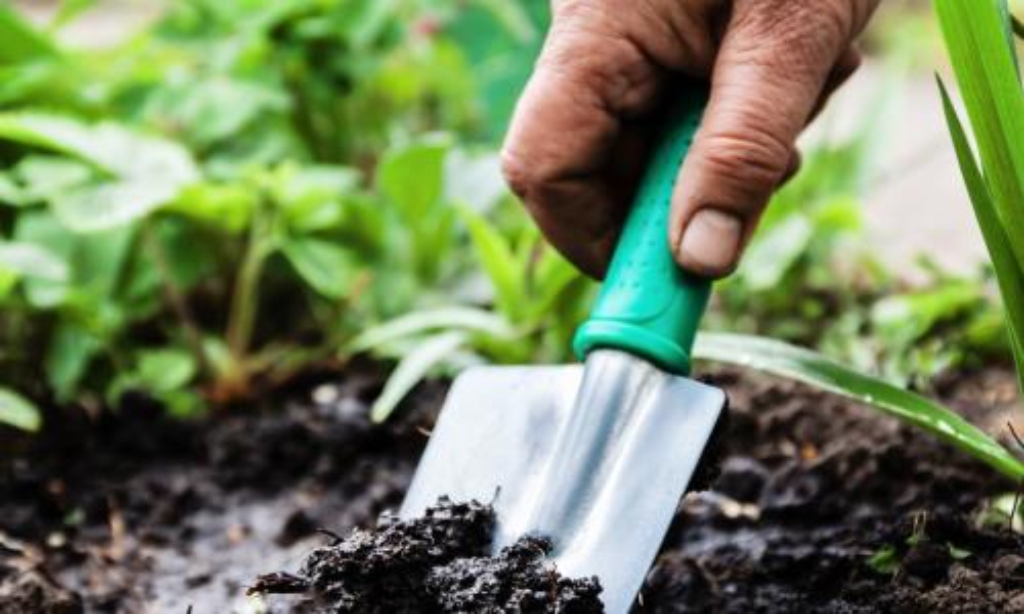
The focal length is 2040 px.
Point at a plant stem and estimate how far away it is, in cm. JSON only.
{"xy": [248, 287], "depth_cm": 73.4}
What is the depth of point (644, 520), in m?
0.508
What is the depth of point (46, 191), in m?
0.663
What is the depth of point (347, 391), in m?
0.721
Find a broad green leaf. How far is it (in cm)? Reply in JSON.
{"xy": [433, 324], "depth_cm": 68.5}
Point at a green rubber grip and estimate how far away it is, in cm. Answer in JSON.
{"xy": [648, 262], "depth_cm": 54.0}
